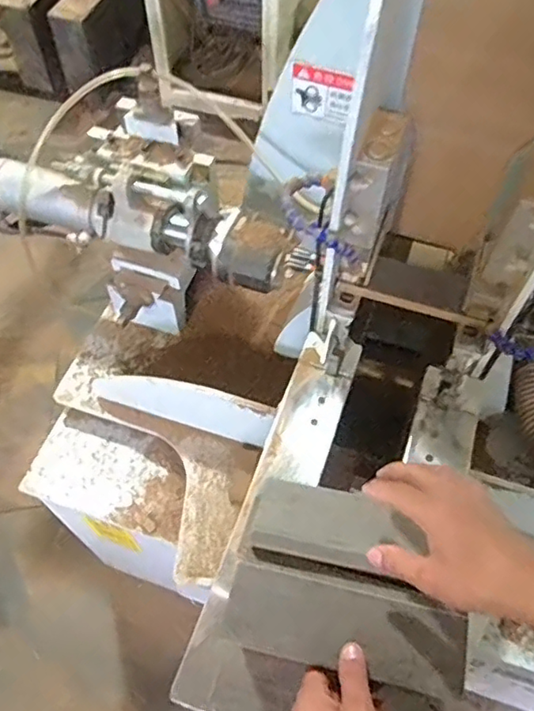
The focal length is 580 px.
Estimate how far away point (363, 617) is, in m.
0.49
